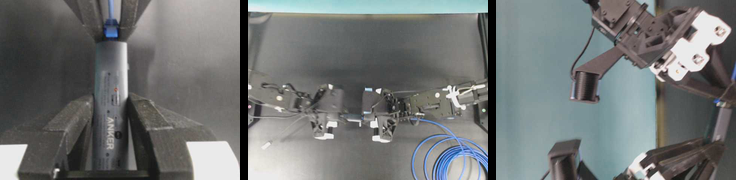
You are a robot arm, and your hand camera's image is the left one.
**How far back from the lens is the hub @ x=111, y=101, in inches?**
5.6 inches

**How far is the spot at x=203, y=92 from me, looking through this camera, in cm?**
19.5 centimeters

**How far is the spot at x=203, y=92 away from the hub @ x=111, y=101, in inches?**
3.6 inches

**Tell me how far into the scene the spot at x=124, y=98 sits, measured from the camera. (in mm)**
146 millimeters

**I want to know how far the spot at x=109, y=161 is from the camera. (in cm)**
13.4 centimeters

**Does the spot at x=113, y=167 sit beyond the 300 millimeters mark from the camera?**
No

